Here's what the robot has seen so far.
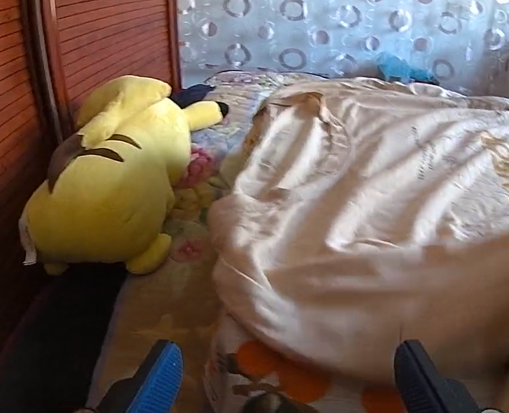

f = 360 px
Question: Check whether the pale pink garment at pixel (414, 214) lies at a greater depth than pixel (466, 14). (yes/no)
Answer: no

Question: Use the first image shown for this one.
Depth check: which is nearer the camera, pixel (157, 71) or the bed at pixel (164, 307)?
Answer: bed at pixel (164, 307)

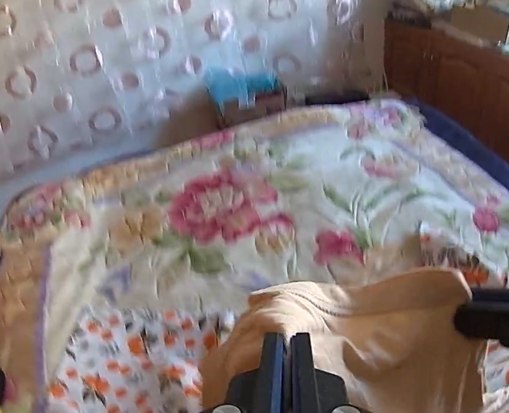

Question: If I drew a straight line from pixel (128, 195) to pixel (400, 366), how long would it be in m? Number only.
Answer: 0.918

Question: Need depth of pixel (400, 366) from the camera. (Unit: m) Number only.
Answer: 0.138

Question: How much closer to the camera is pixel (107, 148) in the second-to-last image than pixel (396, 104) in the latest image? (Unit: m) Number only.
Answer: 0.757

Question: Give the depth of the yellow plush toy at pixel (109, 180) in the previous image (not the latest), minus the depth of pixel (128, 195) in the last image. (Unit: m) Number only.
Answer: -0.486

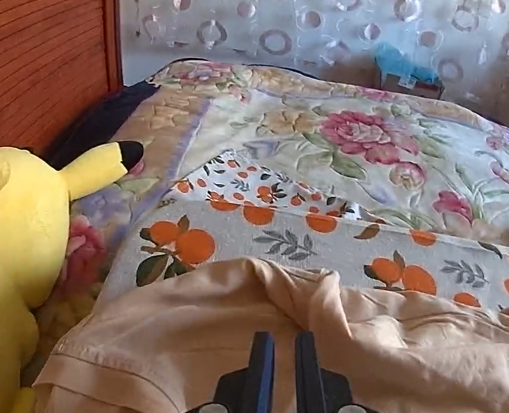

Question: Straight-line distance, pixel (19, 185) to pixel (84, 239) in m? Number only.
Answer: 0.137

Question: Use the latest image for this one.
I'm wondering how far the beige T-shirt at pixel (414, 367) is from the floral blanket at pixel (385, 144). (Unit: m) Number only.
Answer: 0.842

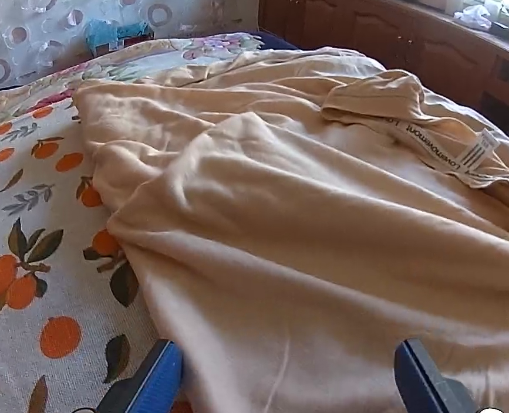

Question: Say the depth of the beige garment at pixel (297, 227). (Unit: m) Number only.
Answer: 0.157

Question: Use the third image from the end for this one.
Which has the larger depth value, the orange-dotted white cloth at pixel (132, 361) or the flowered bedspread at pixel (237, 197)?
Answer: flowered bedspread

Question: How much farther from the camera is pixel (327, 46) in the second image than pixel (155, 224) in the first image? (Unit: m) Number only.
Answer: 1.221

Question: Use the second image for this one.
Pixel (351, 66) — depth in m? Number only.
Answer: 1.870

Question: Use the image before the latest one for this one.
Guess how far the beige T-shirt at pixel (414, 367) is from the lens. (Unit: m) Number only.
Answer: 0.119

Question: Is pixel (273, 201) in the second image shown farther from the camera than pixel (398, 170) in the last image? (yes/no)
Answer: yes

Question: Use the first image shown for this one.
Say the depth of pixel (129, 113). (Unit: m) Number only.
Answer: 0.557

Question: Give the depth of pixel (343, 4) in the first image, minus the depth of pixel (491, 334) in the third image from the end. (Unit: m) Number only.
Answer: 1.745

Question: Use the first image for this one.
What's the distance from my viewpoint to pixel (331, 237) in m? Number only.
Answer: 0.201

